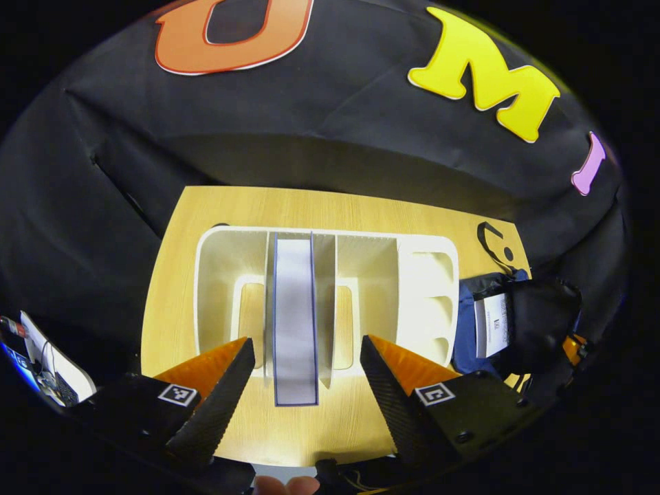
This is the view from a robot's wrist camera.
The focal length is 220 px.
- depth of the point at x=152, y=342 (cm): 27.2
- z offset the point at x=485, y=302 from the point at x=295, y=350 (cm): 24.8
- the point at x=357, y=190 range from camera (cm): 50.4
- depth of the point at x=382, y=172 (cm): 43.6
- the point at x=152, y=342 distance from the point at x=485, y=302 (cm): 71.0
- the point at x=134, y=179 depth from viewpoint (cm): 34.7
